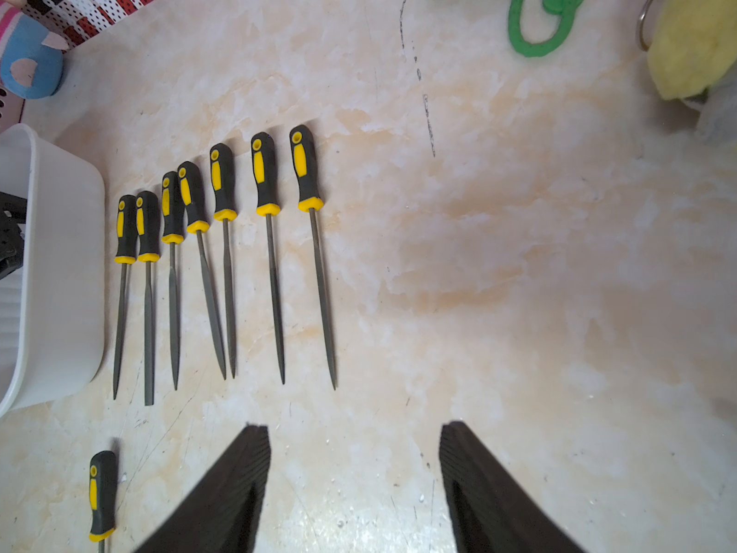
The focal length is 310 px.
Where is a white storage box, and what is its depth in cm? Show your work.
Pixel: (26, 352)
Endpoints: (9, 409), (36, 135)
Size in pixels = √((36 − 9)² + (409 − 135)²) = 275 px
Real size ≈ 21.3 cm
Distance from the camera = focal length × real size / size in pixels = 310 × 21.3 / 275 = 24.0 cm
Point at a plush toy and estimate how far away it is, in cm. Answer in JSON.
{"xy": [4, 49], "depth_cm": 34.9}
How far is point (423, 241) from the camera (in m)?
0.194
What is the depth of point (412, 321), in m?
0.189
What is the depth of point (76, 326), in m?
0.269
